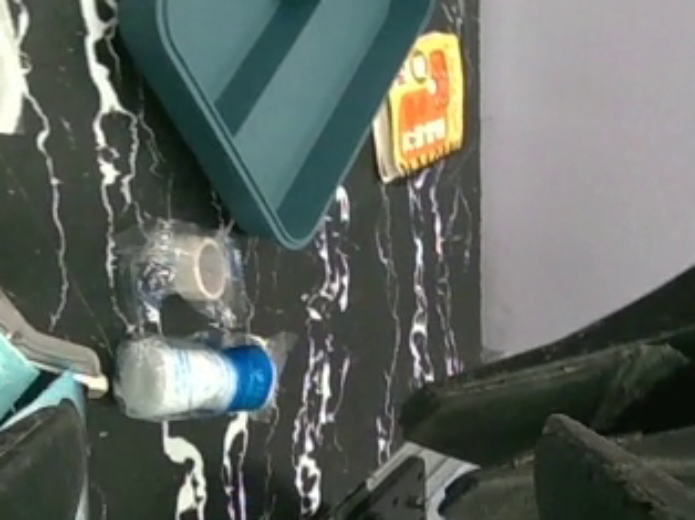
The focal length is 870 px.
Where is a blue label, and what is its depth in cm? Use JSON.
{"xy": [253, 364], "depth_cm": 41.3}
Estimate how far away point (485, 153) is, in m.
0.730
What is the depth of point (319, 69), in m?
0.477
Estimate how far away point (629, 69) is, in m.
0.653
